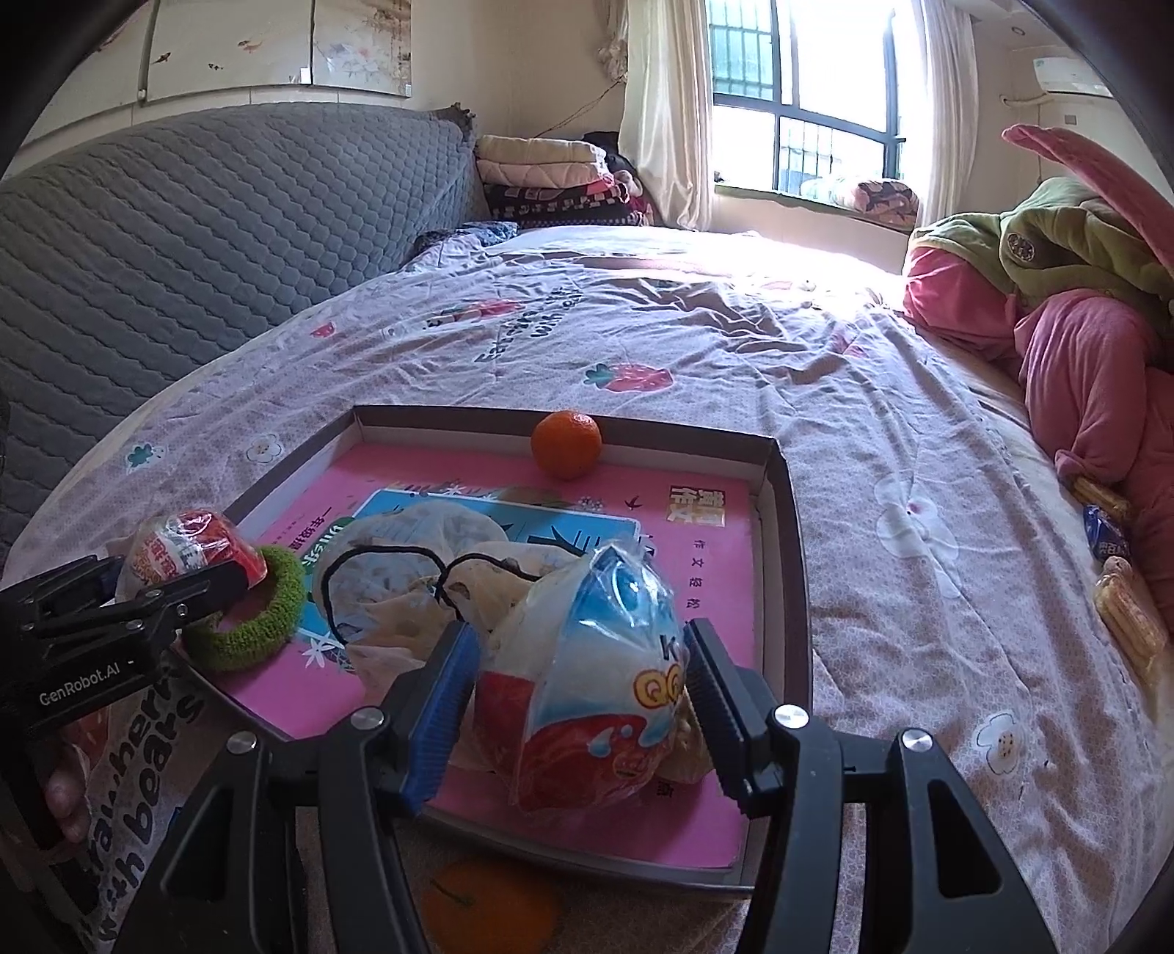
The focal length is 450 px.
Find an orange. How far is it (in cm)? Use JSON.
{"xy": [566, 442], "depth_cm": 24.8}
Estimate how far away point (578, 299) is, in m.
0.54
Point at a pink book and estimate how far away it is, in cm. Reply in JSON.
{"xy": [698, 579], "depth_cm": 19.7}
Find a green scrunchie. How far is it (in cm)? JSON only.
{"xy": [249, 624], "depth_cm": 15.6}
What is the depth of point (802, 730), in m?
0.07
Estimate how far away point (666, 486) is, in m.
0.25
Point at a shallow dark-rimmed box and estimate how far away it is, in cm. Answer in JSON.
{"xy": [793, 557], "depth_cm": 17.2}
